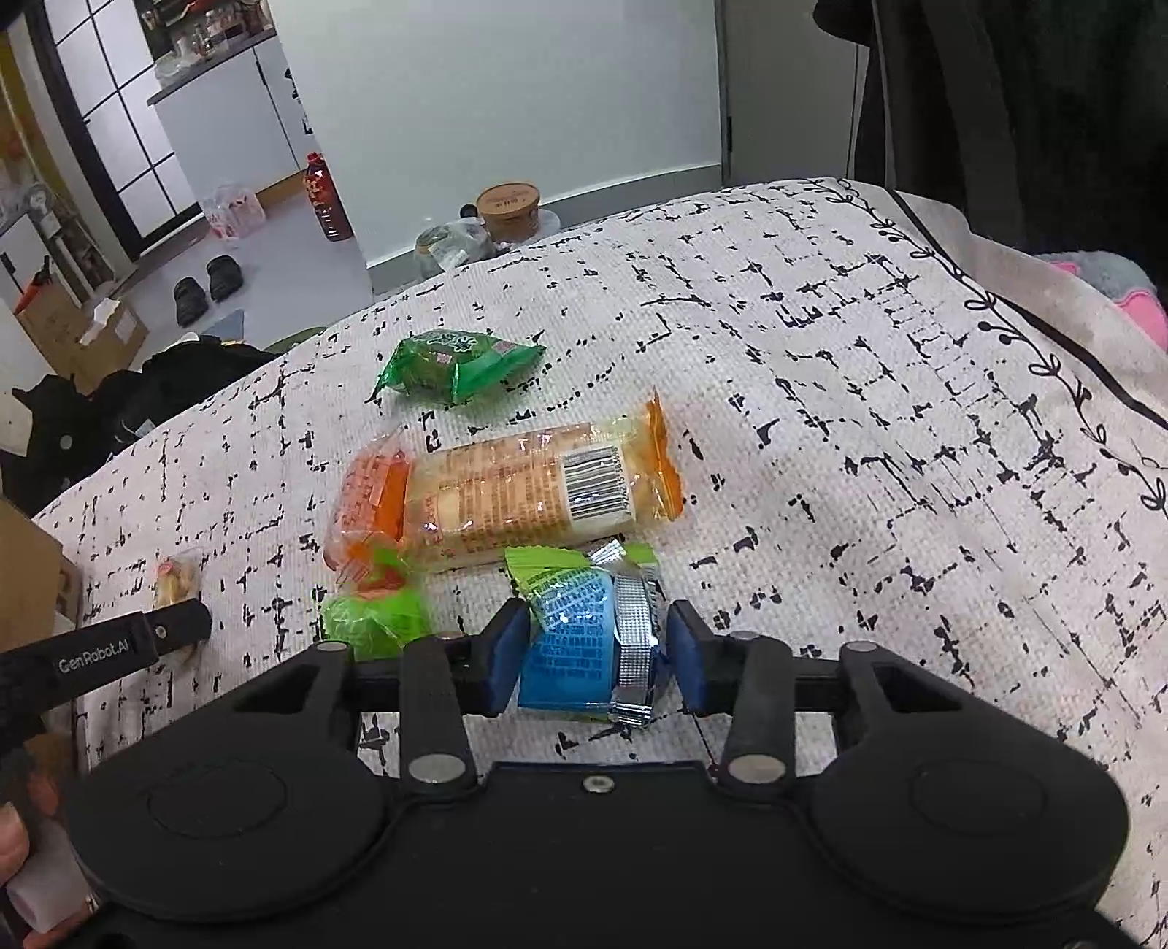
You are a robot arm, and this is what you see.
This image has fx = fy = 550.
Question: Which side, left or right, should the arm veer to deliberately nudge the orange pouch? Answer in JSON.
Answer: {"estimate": "left"}

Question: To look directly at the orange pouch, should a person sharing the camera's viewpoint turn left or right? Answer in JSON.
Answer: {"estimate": "left"}

